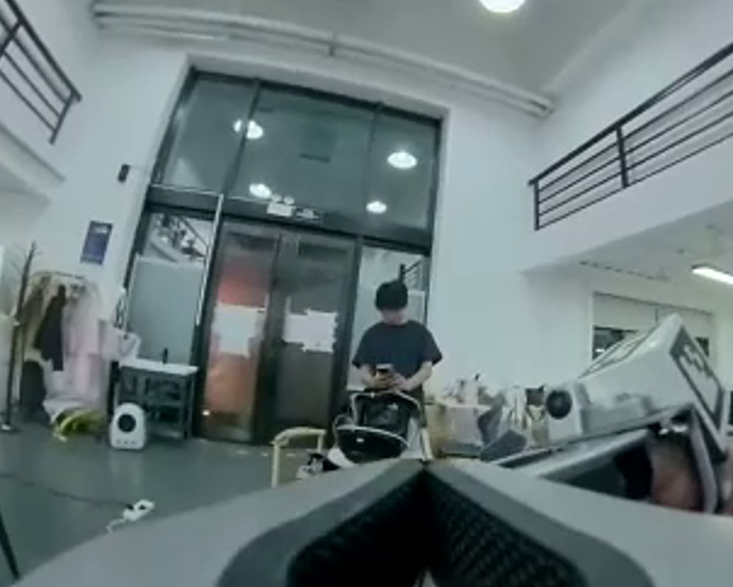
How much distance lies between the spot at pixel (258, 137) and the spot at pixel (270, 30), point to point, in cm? About 134.6 centimetres
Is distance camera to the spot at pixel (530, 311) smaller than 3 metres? Nope
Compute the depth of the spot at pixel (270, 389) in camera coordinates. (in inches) About 158.9 inches
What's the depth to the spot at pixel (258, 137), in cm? About 445.8 centimetres
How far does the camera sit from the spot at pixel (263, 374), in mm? About 4043 millimetres
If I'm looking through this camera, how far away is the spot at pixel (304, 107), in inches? About 182.4 inches
